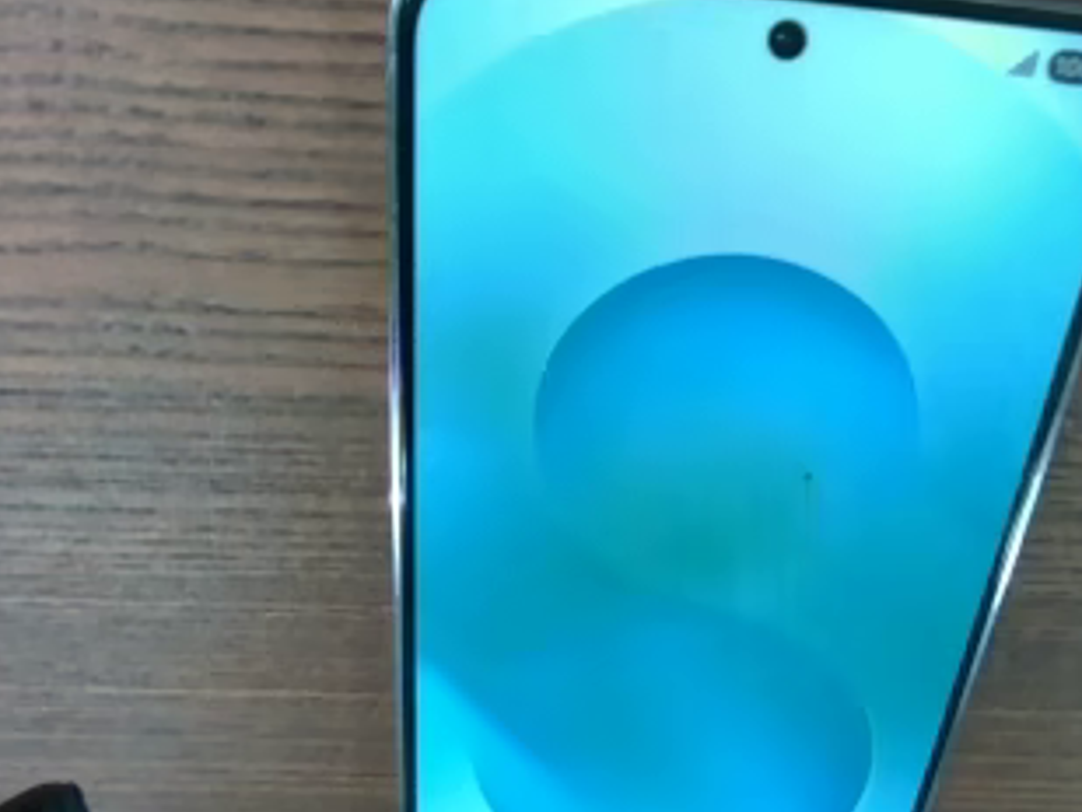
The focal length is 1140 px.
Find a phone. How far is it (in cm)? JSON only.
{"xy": [765, 180], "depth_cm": 10.9}
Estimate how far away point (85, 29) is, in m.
0.108
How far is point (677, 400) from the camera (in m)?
0.121
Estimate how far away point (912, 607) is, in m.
0.134
